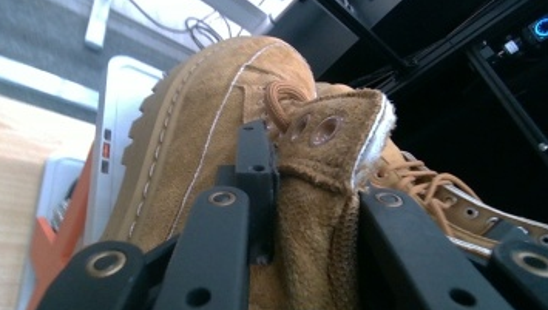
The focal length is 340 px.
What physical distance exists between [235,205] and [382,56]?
53.40 inches

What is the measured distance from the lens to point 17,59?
107.4 centimetres

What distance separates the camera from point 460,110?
1.285 metres

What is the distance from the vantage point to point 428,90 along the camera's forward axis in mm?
1384

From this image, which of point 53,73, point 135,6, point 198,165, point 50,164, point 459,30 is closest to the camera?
point 198,165

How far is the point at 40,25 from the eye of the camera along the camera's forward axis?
3.959ft

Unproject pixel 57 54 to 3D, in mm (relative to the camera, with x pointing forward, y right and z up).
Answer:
(1194, -793, 368)

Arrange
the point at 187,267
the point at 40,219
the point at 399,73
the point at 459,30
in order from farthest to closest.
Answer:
the point at 399,73 → the point at 459,30 → the point at 40,219 → the point at 187,267

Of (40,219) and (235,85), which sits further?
(40,219)

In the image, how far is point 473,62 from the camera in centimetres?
122.1

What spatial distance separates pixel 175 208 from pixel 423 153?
1373 mm

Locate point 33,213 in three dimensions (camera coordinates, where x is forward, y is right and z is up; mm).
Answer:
(323, -240, -58)

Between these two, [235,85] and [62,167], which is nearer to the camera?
[235,85]

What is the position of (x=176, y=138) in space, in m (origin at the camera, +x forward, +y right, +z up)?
(0.170, -0.050, 0.009)

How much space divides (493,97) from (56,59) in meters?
1.574

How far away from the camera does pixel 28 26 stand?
116.4 cm

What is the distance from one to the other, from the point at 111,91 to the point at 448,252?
0.832 ft

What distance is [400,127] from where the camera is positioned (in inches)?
56.92

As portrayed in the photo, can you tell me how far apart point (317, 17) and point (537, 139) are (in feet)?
3.668

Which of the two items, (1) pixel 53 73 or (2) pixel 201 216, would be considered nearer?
(2) pixel 201 216

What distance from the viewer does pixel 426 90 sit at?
1386 millimetres

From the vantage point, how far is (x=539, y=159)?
1089 millimetres

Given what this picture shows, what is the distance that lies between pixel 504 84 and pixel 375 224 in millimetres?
1362
